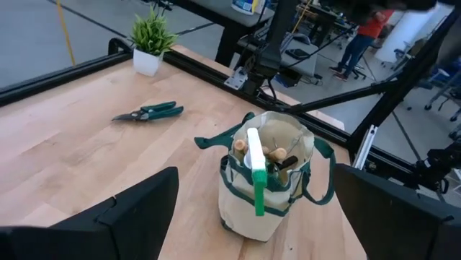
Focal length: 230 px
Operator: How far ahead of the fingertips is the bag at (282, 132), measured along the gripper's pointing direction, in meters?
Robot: Looks like 0.324 meters.
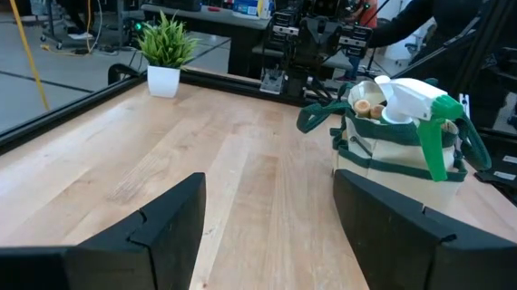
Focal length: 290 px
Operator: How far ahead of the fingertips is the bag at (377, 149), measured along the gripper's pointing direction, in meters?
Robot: Looks like 0.164 meters.
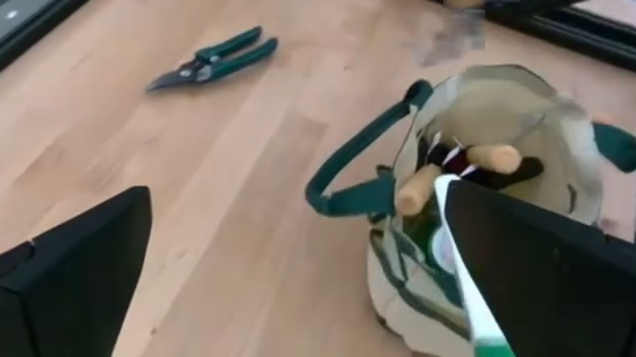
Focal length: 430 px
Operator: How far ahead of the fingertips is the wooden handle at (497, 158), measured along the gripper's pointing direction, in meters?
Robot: Looks like 0.185 meters.
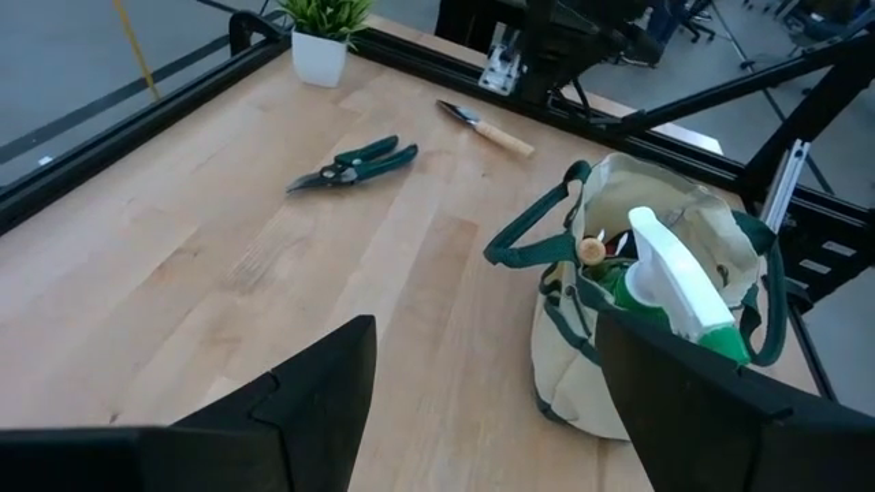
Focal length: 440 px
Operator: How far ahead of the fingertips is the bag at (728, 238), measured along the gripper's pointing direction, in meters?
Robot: Looks like 0.193 meters.
